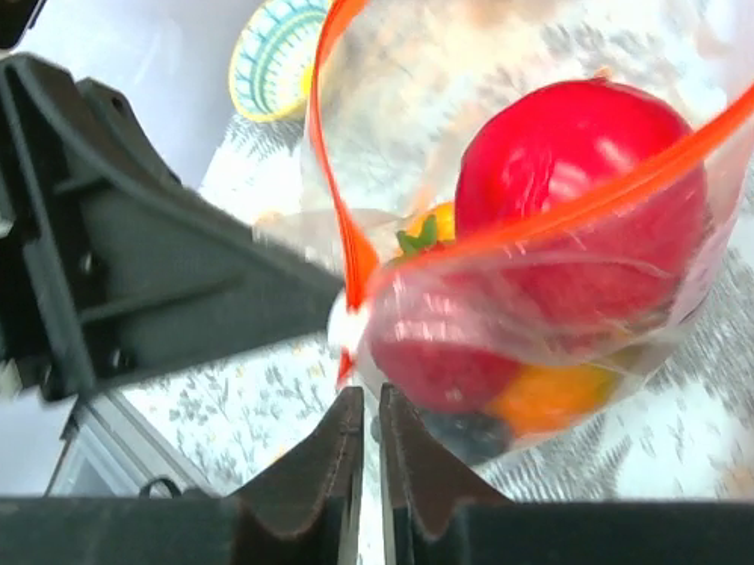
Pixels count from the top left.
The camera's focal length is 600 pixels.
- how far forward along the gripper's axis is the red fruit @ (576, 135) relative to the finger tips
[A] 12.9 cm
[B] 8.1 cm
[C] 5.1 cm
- C
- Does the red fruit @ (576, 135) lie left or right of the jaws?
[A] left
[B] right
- B
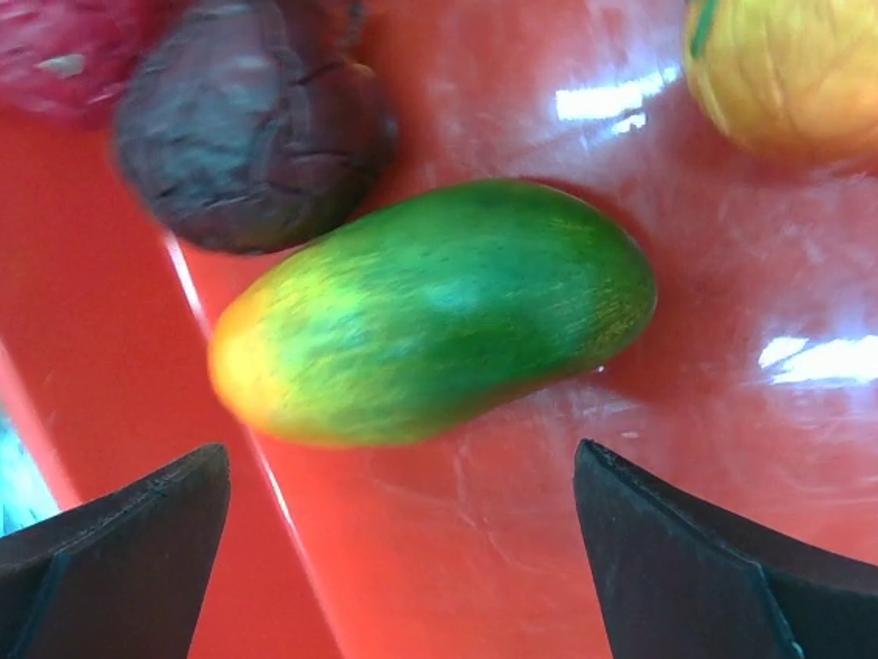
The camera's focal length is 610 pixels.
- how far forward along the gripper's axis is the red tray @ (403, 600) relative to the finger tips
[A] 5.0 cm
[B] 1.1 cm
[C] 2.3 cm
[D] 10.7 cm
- B
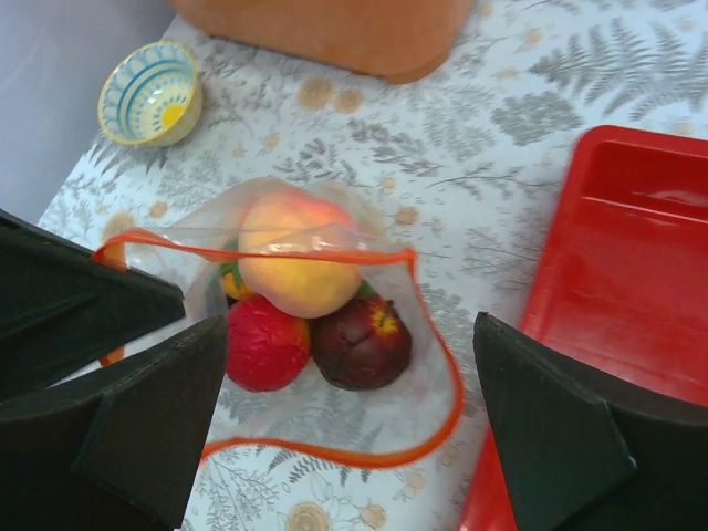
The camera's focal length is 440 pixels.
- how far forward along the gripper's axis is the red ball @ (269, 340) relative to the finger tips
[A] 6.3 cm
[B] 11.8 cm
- A
